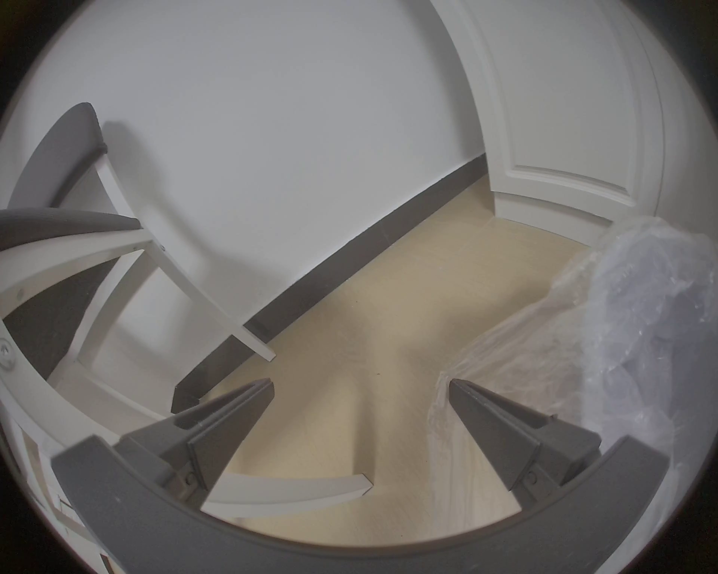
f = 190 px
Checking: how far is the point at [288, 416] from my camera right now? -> about 33.0 centimetres
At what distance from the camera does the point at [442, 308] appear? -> about 36.4 centimetres
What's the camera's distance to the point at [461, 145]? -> about 56.0 centimetres
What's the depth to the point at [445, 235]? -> about 51.4 centimetres
